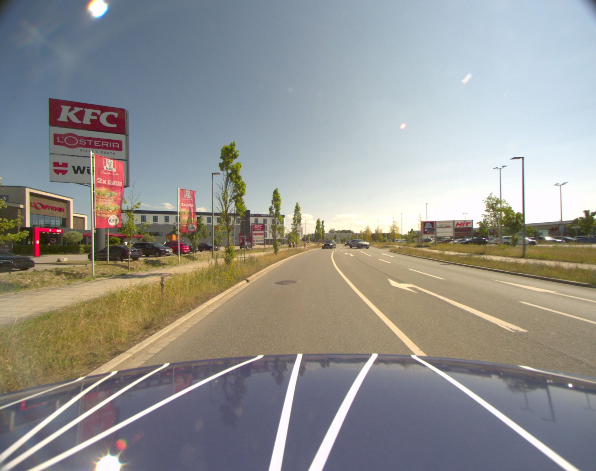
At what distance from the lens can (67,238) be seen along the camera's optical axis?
1226 inches

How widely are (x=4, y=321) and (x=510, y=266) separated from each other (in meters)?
18.9

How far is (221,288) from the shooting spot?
731 centimetres

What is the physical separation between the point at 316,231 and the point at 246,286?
44.8m

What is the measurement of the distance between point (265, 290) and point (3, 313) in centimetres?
619

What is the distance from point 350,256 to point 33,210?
153 feet

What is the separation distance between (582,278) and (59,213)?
5911cm

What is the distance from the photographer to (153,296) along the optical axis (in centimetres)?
650

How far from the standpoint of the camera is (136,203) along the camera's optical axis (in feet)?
50.7

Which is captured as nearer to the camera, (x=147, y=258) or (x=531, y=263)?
(x=531, y=263)

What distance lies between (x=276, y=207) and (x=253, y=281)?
43.4 feet

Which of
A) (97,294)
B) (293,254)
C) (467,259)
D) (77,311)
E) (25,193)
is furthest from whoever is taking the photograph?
(25,193)

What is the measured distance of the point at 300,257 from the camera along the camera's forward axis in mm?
21736

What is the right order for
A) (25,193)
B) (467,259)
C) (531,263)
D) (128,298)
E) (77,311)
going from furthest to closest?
(25,193), (467,259), (531,263), (128,298), (77,311)

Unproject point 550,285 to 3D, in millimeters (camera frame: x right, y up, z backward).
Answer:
(9006, -1786, -7743)

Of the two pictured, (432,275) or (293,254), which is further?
(293,254)

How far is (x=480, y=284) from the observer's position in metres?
7.91

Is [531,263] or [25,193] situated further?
[25,193]

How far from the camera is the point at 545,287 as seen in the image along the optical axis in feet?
24.3

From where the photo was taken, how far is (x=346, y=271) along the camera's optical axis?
37.0 feet

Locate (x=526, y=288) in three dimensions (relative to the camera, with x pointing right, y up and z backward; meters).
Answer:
(7.59, -1.77, -7.21)

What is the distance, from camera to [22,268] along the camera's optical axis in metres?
13.6

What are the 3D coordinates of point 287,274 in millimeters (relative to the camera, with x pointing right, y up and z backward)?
(-516, -1923, -10858)
